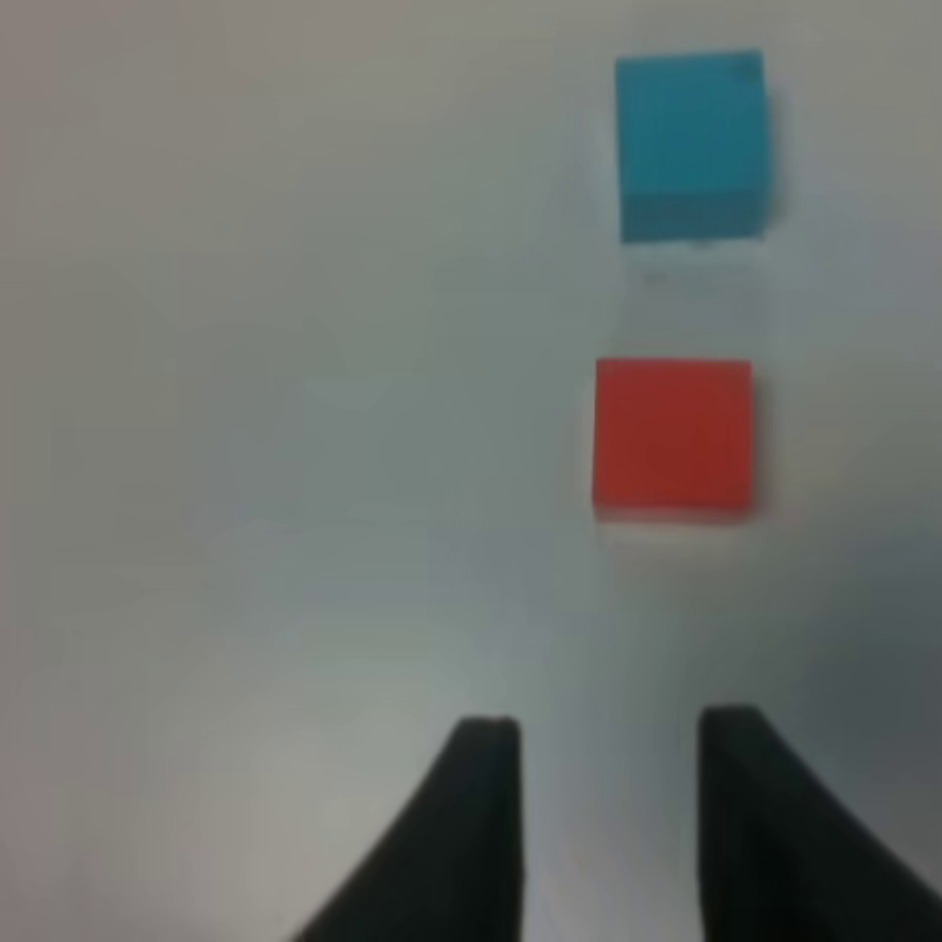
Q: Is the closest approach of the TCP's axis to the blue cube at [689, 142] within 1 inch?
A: nope
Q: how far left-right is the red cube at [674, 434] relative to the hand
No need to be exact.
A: right: 3 centimeters
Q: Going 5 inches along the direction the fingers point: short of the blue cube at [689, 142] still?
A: yep
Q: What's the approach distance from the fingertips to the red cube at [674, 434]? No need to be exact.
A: 19 centimeters
